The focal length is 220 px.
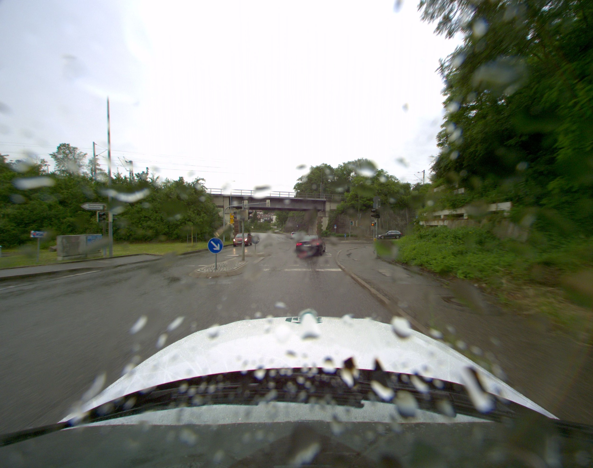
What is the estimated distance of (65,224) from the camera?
25.4 metres

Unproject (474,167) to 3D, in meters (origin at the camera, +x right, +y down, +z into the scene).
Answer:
(7.96, -2.94, 10.17)

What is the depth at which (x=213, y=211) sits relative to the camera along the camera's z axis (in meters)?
35.0

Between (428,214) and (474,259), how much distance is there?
26.7ft

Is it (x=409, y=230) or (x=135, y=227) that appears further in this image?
(x=135, y=227)

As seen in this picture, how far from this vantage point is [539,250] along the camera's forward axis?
5.61m

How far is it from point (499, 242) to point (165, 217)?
108ft

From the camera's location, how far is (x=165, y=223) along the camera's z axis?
29489 millimetres

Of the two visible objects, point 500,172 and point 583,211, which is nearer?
point 583,211

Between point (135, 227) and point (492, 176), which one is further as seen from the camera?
point (135, 227)

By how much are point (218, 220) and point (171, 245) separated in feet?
36.3

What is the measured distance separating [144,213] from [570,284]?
116ft

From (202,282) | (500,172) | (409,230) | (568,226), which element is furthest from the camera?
(409,230)

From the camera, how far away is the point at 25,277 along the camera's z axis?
26.9 ft

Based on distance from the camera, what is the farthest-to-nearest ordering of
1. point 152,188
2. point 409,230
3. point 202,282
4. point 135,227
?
point 152,188 > point 135,227 > point 409,230 > point 202,282

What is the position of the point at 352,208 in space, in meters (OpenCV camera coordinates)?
(10.47, -4.79, 45.00)

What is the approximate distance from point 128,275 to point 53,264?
5.14 metres

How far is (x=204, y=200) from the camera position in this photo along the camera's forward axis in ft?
121

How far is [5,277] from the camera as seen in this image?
7.76m

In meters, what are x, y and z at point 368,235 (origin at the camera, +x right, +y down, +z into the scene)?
(13.32, 0.64, 43.34)

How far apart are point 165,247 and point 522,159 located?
1055 inches

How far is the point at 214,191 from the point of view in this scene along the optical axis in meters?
43.2

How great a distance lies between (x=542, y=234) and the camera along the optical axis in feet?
20.3
